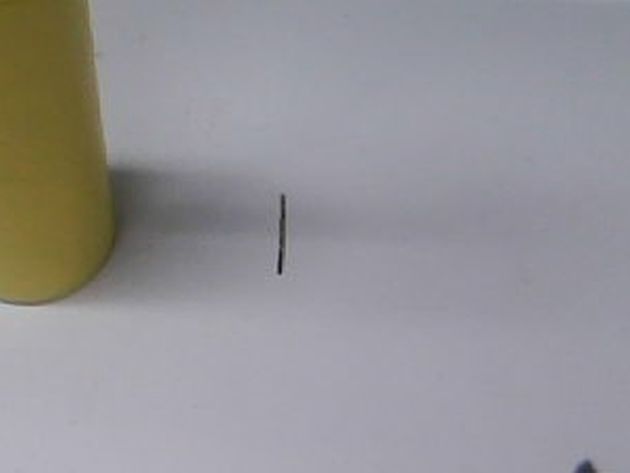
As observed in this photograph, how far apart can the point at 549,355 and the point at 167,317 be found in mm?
142

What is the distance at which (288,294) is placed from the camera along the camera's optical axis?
1.273ft

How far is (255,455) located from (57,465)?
67 mm

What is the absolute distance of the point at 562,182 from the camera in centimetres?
43.3

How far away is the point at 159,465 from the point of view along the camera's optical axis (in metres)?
0.343

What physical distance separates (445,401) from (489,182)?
4.10 inches

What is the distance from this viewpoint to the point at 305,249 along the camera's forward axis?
0.401 m

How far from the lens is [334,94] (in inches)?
17.65

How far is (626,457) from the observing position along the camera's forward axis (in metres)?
0.363

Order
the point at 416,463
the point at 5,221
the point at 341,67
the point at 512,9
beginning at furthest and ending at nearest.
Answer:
the point at 512,9
the point at 341,67
the point at 416,463
the point at 5,221

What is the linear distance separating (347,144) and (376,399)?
0.118 meters

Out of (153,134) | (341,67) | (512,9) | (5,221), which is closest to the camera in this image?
(5,221)

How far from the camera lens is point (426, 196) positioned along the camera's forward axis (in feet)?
1.383

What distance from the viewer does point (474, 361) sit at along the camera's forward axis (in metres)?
0.379

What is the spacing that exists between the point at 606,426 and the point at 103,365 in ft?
0.592

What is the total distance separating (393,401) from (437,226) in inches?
3.19

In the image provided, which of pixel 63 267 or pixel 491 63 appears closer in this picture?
pixel 63 267

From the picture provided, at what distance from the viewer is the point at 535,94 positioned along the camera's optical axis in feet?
1.506

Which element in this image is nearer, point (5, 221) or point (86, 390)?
point (5, 221)

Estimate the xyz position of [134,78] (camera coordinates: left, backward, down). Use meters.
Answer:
(0.077, -0.442, -0.068)

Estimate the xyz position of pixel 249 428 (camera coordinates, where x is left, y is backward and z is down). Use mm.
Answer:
(23, -354, 67)

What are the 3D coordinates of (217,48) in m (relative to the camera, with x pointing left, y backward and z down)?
(0.043, -0.457, -0.082)
